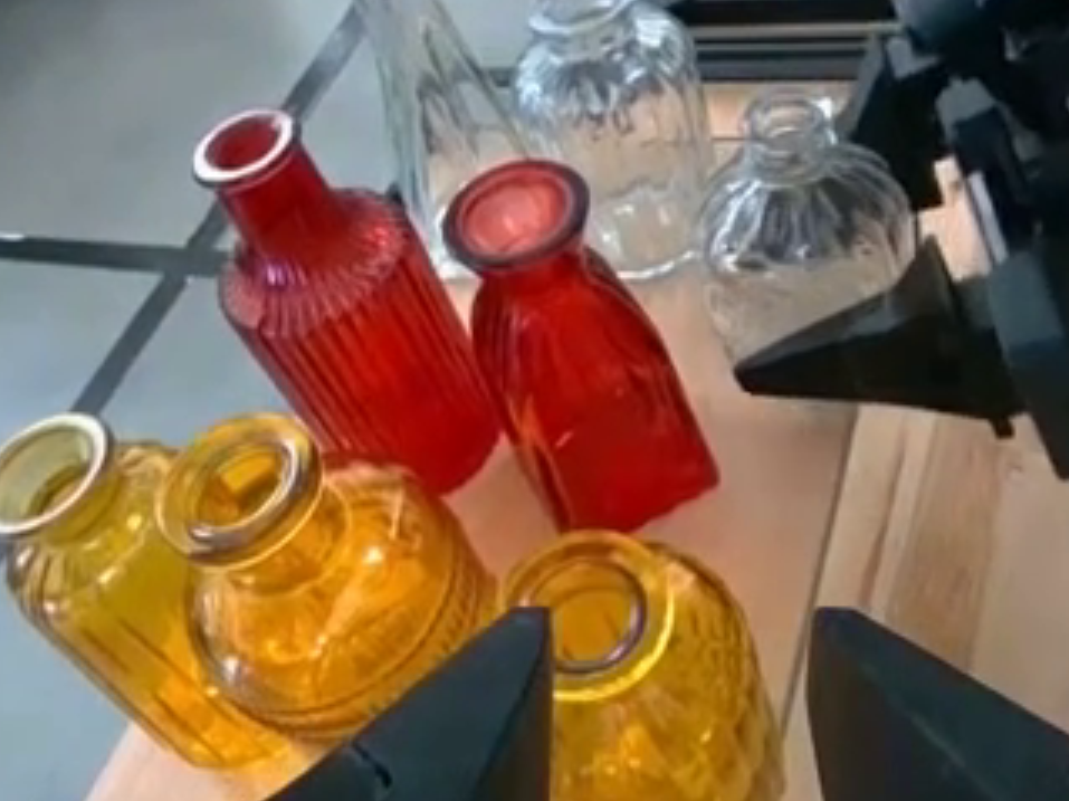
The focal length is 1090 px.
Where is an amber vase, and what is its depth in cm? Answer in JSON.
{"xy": [65, 497], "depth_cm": 24.6}
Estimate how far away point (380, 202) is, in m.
0.308
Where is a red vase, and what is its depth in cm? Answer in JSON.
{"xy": [333, 296], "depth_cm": 29.3}
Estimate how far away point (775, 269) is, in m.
0.333
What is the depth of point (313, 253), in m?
0.292
